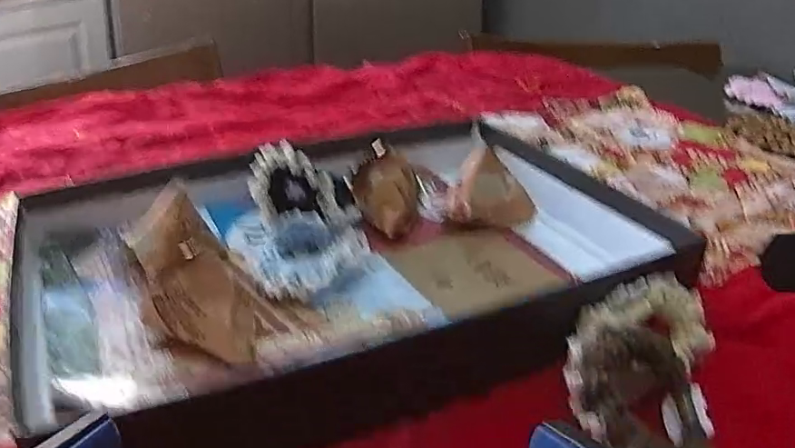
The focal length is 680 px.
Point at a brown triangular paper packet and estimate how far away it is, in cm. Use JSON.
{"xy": [171, 229], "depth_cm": 32.3}
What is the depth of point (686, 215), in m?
0.413
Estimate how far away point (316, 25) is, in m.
1.516
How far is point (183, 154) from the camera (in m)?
0.518
